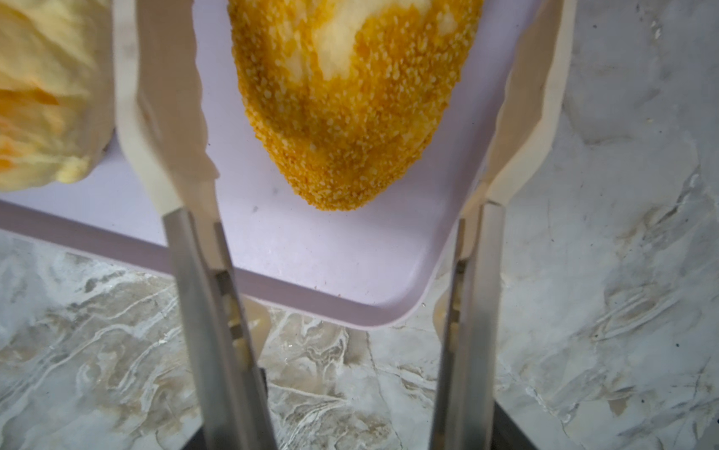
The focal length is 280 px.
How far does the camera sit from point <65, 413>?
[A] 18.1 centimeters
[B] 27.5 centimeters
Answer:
[A] 18.1 centimeters
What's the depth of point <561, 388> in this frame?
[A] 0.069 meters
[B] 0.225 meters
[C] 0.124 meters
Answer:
[B] 0.225 meters
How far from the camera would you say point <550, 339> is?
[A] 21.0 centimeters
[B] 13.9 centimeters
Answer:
[A] 21.0 centimeters
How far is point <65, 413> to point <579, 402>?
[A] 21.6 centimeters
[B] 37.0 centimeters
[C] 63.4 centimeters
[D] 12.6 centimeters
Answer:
[B] 37.0 centimeters
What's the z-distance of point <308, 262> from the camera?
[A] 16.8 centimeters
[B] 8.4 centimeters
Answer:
[A] 16.8 centimeters
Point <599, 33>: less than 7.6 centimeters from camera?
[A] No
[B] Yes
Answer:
[A] No
